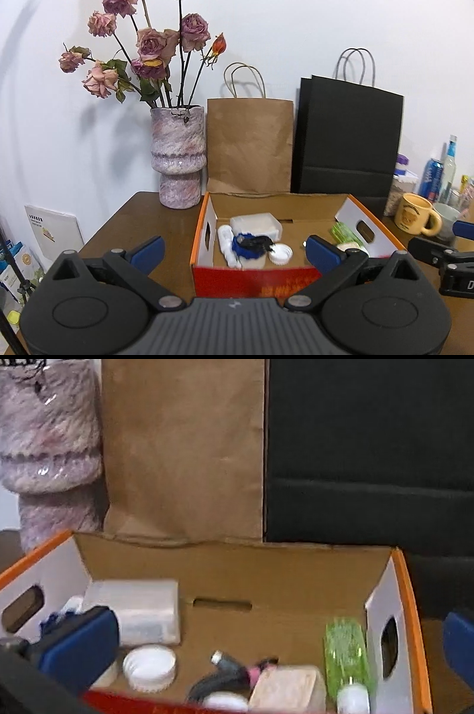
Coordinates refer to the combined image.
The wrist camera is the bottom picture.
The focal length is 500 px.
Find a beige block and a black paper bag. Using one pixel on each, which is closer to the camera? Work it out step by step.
Beige block: pixel (288, 690), depth ≈ 29.3 cm
Black paper bag: pixel (408, 405), depth ≈ 41.7 cm
Comparison: 29.3 < 41.7
Answer: beige block
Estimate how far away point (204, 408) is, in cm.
50.7
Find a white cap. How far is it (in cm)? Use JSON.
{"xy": [148, 670], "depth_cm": 35.0}
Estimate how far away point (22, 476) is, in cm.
50.7
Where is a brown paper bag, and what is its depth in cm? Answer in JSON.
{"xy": [182, 432], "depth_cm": 51.7}
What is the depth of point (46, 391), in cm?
49.1
